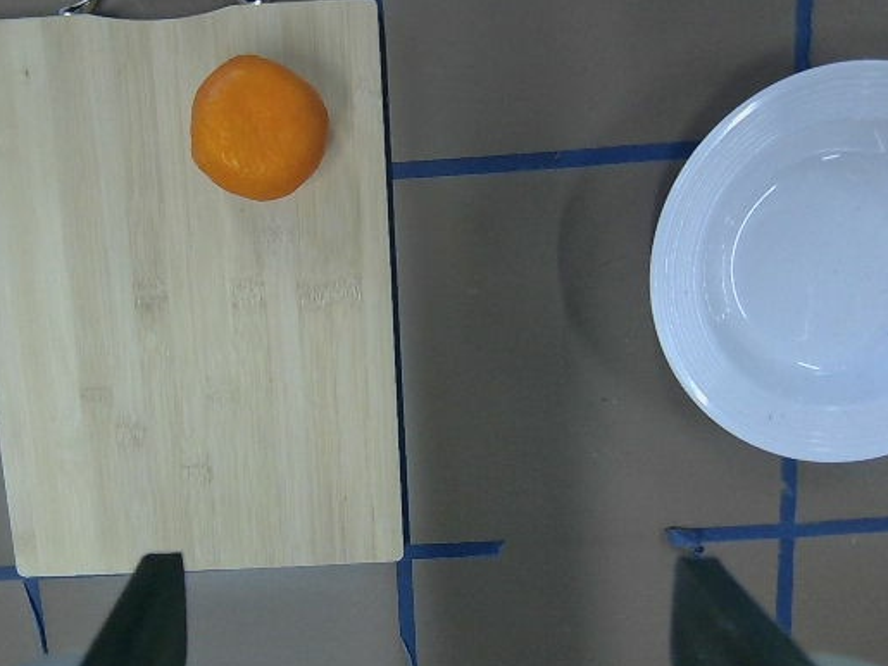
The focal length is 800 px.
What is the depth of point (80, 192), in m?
0.459
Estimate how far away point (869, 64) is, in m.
0.423
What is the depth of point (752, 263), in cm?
46.7
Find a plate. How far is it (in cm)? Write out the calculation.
Pixel: (776, 244)
Edges: (775, 85), (775, 452)
Size in pixels = 452 - 85 = 367 px
Real size ~ 20.6 cm
Distance from the camera = focal length * real size / size in pixels = 800 * 20.6 / 367 = 44.9 cm
